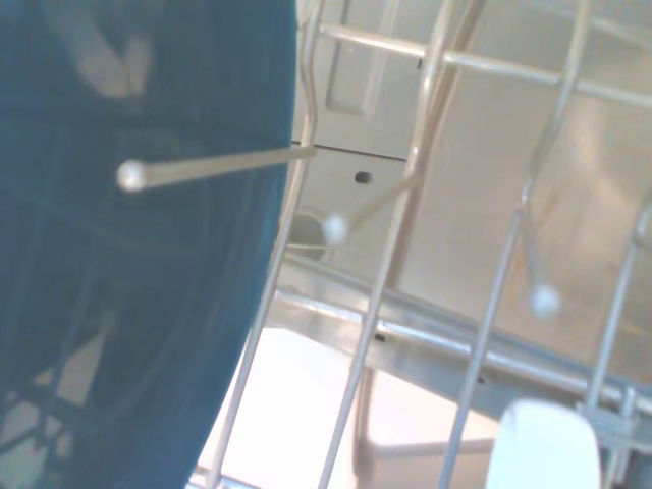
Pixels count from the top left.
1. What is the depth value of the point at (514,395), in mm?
195 mm
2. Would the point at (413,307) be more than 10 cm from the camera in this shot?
Yes
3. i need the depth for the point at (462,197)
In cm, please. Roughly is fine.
38 cm
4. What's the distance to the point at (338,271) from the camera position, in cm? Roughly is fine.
21 cm
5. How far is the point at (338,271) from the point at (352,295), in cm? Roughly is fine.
1 cm
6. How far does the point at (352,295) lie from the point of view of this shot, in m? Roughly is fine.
0.21 m
